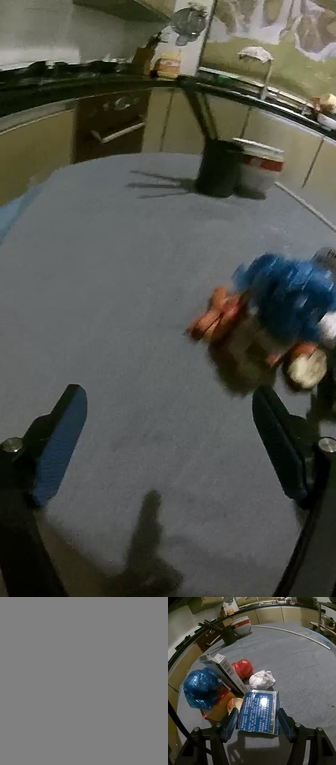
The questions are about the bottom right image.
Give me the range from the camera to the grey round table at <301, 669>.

~17.5 cm

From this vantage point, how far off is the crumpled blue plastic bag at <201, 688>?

~9.6 cm

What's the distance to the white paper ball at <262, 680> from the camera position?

~14.8 cm

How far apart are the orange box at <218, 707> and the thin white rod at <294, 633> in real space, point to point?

~42.4 cm

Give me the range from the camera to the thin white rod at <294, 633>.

~29.8 cm

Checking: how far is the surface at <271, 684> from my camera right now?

~15.5 cm

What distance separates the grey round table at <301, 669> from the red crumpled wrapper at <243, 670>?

~14.3 cm

